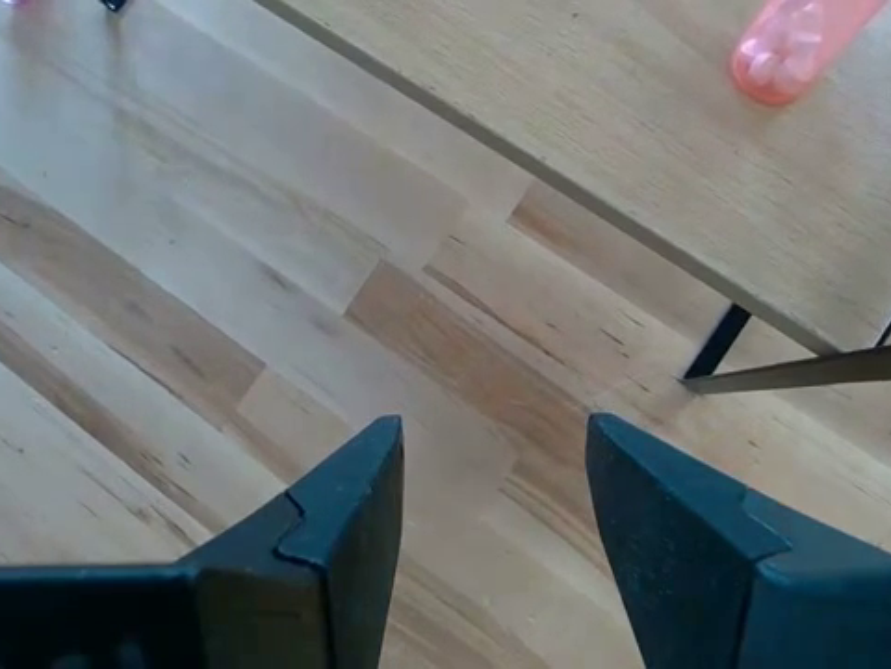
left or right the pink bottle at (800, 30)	Right
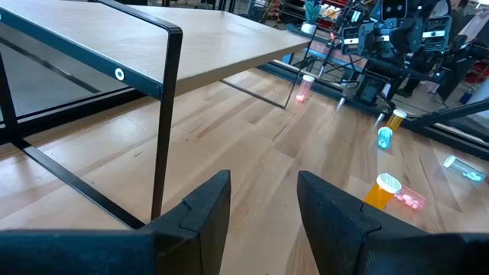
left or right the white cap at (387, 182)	Right
